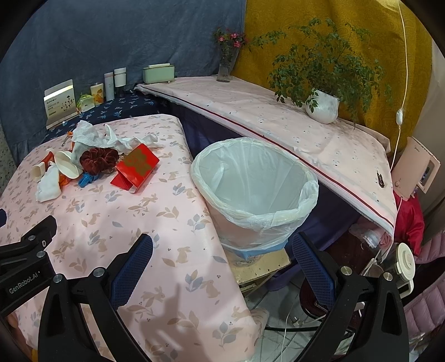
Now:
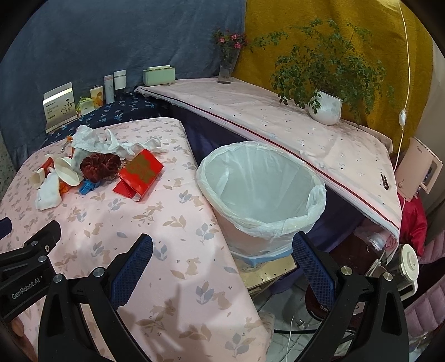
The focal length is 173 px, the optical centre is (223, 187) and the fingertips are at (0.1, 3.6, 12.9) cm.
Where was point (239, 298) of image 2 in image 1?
[227, 287]
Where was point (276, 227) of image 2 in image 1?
[265, 219]
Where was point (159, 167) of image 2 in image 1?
[155, 161]
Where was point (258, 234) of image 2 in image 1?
[247, 225]
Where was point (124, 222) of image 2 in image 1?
[120, 212]
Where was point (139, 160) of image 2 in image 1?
[136, 154]
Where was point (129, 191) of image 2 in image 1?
[126, 183]
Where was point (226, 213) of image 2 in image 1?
[217, 205]
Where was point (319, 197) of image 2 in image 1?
[312, 192]
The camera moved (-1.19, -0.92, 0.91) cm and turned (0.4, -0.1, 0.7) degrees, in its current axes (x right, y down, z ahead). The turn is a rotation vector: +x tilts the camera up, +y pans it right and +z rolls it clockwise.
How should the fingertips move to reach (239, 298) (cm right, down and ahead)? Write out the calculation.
Same point in image 1: (227, 287)
Lens distortion: too large to triangulate
Depth by eye ~ 17.1 cm
Right of the camera ~ 1.8 cm
Down from the camera ~ 12.9 cm
Offset = (right, down, depth) - fingertips = (1.8, 12.9, 17.1) - (0.1, 3.6, 12.9) = (1.7, 9.3, 4.2) cm
Between the fingers? no
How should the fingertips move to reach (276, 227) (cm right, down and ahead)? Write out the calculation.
Same point in image 1: (265, 219)
Lens distortion: too large to triangulate
Depth by eye ~ 22.7 cm
Right of the camera ~ 7.3 cm
Down from the camera ~ 5.6 cm
Offset = (right, down, depth) - fingertips = (7.3, 5.6, 22.7) - (0.1, 3.6, 12.9) = (7.2, 2.0, 9.8) cm
Between the fingers? no
